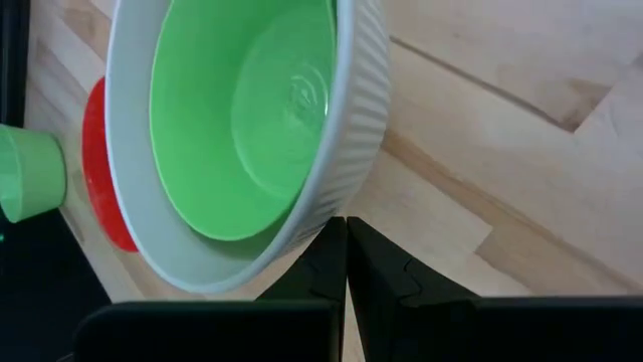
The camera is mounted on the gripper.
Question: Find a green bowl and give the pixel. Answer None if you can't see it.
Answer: [241, 120]

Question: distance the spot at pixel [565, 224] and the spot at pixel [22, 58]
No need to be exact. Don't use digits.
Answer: Six hundred six millimetres.

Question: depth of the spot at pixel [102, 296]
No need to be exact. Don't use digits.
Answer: Three hundred seventy-one millimetres.

